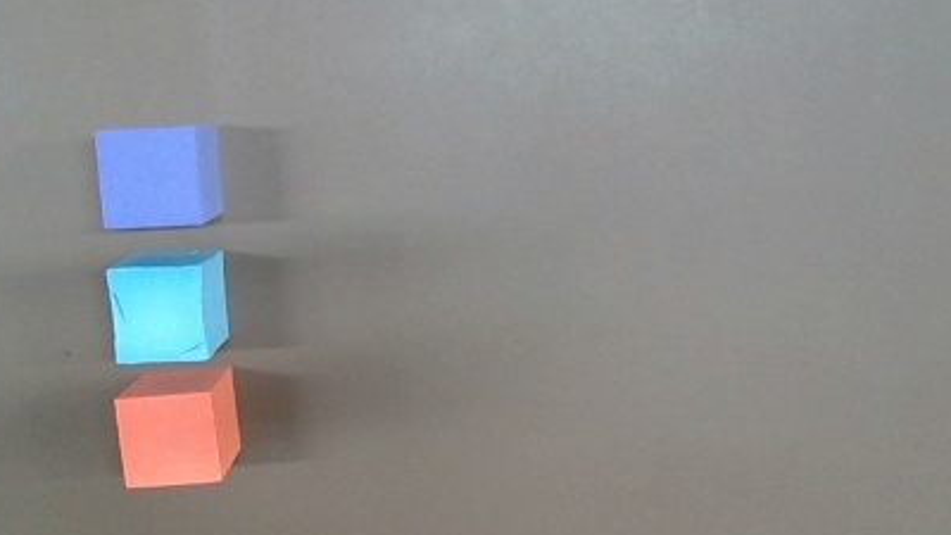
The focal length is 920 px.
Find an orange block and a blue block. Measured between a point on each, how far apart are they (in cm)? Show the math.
Orange block: at (174, 426), depth ≈ 58.5 cm
Blue block: at (165, 307), depth ≈ 56.9 cm
Gap across the image ≈ 7.7 cm
Depth gap = 58.5 - 56.9 = 1.6 cm
Total distance = √(gap across the image² + depth gap²) = √(7.7² + 1.6²) = 7.9 cm
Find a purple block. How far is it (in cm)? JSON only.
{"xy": [150, 177], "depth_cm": 55.8}
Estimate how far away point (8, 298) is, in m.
0.628
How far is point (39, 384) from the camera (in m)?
0.639
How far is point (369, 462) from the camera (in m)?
0.656
